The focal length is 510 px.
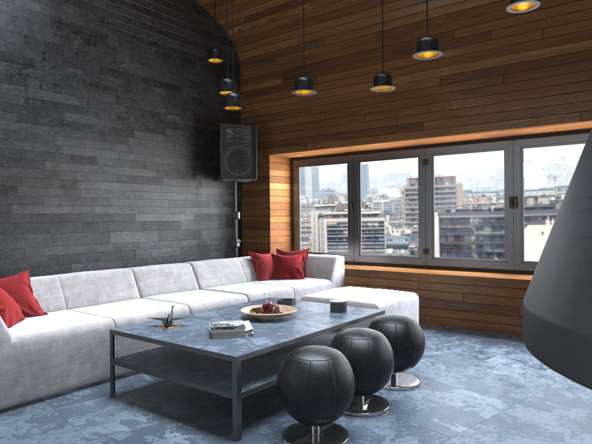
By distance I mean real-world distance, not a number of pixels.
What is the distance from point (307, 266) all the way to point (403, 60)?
2.53 m

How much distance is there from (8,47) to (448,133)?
4.25m

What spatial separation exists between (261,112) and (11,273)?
357cm

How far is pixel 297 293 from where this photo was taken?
17.2ft

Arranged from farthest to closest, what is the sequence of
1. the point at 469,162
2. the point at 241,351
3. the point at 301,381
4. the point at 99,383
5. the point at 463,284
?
1. the point at 469,162
2. the point at 463,284
3. the point at 99,383
4. the point at 241,351
5. the point at 301,381

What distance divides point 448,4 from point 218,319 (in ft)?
12.9

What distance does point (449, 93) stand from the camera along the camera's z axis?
17.2ft

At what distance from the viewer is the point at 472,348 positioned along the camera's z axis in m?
4.37

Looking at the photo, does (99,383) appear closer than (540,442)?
No

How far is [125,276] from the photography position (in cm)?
450

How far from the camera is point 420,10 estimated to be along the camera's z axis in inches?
212

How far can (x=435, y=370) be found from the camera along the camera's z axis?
12.3 ft

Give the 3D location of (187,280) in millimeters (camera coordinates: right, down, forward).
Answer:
(-1061, 576, 4993)

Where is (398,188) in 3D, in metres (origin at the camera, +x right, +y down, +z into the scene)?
(1.22, -0.38, 6.12)

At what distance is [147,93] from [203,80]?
899 millimetres

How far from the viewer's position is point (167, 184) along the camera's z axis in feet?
19.8

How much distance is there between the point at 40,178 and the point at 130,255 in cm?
125

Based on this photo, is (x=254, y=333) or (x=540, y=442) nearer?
(x=540, y=442)

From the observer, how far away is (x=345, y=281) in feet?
19.8

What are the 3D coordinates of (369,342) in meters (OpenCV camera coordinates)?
(0.42, 0.69, 2.92)

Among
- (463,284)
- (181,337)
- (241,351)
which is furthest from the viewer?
(463,284)

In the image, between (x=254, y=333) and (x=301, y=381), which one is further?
(x=254, y=333)

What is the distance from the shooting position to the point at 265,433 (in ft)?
8.82
